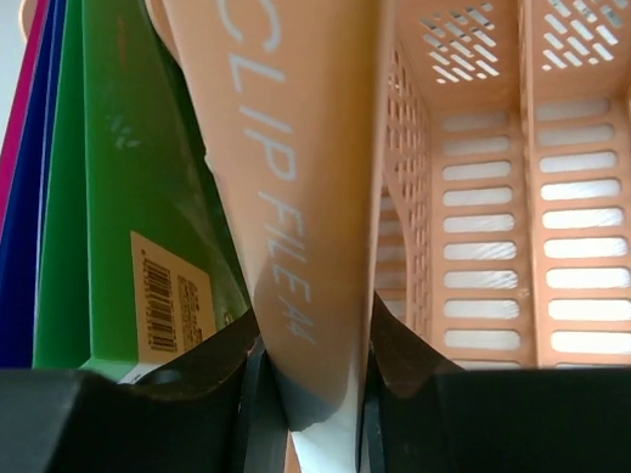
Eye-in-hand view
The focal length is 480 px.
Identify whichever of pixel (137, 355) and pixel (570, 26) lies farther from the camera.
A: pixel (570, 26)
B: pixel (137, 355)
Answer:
A
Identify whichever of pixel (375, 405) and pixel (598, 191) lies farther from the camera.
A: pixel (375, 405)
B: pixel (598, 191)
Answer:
B
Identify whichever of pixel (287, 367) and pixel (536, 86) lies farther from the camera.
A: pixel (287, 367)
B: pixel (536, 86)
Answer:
B
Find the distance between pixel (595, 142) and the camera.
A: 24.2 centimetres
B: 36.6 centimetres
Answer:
B
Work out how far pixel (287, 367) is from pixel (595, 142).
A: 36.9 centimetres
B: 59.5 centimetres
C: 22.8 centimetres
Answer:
A
